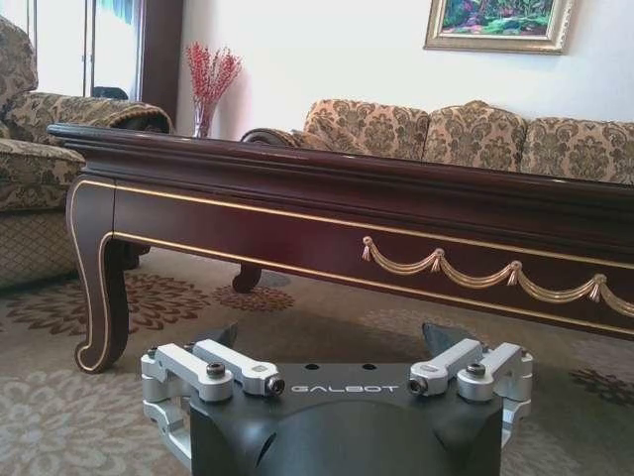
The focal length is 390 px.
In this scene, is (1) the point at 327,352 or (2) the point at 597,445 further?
(1) the point at 327,352

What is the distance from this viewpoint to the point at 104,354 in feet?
2.581

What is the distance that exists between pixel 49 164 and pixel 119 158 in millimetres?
523

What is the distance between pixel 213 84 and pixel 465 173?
99.90 inches

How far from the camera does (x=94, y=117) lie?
4.544 ft

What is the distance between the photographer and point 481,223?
54.7cm

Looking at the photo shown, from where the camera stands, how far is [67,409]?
0.686m

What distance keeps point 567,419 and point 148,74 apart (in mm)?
2823

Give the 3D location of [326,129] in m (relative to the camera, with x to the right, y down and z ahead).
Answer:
(0.070, -0.531, 1.852)

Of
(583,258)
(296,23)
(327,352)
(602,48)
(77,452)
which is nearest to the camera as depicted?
(583,258)

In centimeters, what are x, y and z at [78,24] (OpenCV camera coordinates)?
(-159.8, -148.3, 263.0)

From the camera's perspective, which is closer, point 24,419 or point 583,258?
point 583,258

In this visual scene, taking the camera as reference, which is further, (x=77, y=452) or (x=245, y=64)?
(x=245, y=64)

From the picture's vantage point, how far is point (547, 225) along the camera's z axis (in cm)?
52.1

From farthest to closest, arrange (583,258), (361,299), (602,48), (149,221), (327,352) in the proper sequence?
(602,48)
(361,299)
(327,352)
(149,221)
(583,258)

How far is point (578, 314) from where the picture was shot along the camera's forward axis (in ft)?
1.753

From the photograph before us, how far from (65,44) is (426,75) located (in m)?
2.486

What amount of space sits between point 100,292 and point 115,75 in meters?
2.409

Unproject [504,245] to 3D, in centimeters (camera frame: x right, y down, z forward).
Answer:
(27.4, 0.7, 54.6)

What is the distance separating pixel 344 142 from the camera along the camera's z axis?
1843mm

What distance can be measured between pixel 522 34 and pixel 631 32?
1.746 feet

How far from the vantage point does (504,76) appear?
7.478 feet

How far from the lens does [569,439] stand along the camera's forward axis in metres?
0.784
